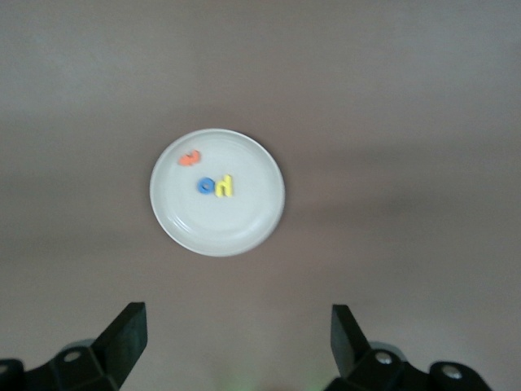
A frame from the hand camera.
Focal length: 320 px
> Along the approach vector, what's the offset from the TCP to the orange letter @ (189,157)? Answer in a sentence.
Along the gripper's pointing direction, the orange letter @ (189,157) lies ahead of the fingertips by 31.6 cm.
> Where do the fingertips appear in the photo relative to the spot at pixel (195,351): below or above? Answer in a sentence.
The fingertips appear above the spot at pixel (195,351) in the photo.
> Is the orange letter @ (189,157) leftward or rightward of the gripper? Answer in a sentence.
Compared with the jaws, the orange letter @ (189,157) is off to the left.
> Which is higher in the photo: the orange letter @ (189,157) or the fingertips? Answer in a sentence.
In the photo, the orange letter @ (189,157) appears higher than the fingertips.
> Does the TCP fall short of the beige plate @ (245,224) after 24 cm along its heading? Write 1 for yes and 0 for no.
1
